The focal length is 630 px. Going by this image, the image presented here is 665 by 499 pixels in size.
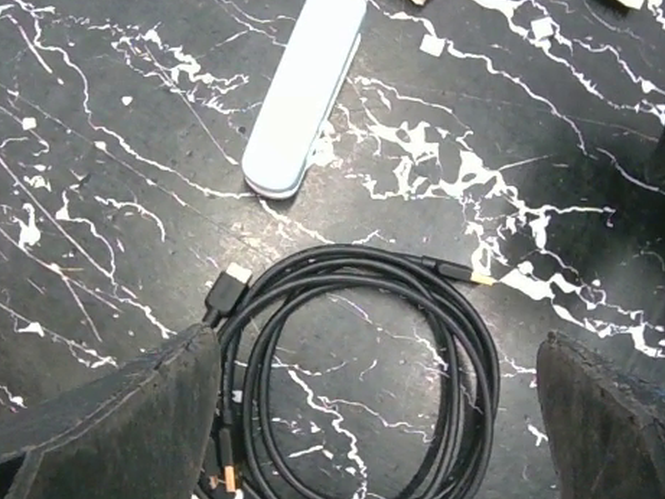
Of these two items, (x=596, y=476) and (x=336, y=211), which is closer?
(x=596, y=476)

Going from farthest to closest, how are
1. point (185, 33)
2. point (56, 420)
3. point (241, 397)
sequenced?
point (185, 33), point (241, 397), point (56, 420)

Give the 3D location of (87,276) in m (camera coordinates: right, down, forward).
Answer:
(-0.121, 0.014, 0.322)

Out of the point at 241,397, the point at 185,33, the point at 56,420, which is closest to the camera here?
the point at 56,420

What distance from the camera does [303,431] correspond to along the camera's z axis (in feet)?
1.06

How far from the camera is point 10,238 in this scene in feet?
1.05

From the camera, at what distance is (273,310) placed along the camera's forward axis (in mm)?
327

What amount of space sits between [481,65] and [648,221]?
133mm

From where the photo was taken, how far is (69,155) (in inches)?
12.87

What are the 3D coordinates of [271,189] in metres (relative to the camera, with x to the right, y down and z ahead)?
(-0.028, -0.028, 0.300)

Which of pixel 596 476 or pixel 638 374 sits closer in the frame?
pixel 596 476

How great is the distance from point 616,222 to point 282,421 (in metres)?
0.22

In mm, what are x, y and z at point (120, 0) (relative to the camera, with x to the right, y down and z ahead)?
(-110, -130, 337)

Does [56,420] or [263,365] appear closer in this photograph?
[56,420]

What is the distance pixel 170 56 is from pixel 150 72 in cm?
1.3

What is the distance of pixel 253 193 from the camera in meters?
0.33

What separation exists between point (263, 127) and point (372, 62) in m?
0.09

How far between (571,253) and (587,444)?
0.26m

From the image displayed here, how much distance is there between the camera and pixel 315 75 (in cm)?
29.5

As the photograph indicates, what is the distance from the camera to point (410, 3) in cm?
35.1

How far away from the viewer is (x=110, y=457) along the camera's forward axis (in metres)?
0.09

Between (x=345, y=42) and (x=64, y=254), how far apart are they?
0.569ft

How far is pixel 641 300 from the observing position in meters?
0.34
